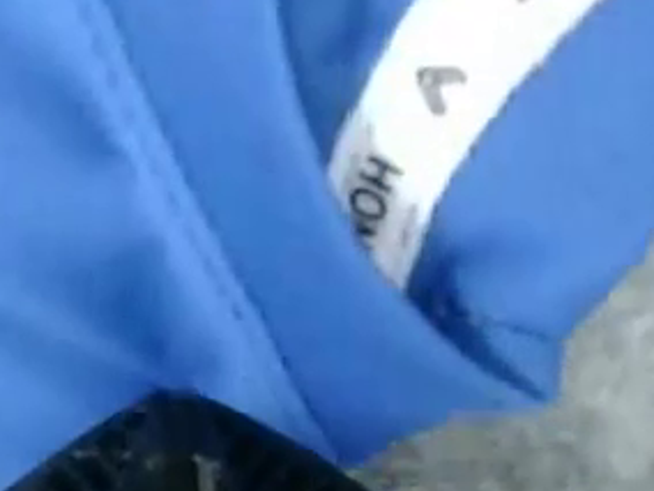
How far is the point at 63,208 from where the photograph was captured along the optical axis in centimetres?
11.2

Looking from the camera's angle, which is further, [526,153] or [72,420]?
[72,420]

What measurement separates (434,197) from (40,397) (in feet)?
0.176

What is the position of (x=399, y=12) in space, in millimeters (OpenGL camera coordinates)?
(7, 22, -101)

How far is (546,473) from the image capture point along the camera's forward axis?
0.125 m

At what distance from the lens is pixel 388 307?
0.108 meters

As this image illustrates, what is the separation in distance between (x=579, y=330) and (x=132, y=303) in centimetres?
5.0

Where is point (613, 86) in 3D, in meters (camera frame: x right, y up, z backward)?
(0.027, 0.015, -0.103)

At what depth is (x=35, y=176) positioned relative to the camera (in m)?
0.110

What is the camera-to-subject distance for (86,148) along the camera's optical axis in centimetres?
10.9

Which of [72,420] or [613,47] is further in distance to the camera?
[72,420]

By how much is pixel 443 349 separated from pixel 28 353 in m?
0.048

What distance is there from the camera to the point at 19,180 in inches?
4.36

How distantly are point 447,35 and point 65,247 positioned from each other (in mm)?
47

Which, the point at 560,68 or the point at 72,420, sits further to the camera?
the point at 72,420

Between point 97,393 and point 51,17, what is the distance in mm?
45

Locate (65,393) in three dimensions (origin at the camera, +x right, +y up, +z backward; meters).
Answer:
(-0.031, -0.018, -0.123)

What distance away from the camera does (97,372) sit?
122mm

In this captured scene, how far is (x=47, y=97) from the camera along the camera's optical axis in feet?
0.351

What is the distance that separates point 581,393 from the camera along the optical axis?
120mm

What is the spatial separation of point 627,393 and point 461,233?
1.19 inches
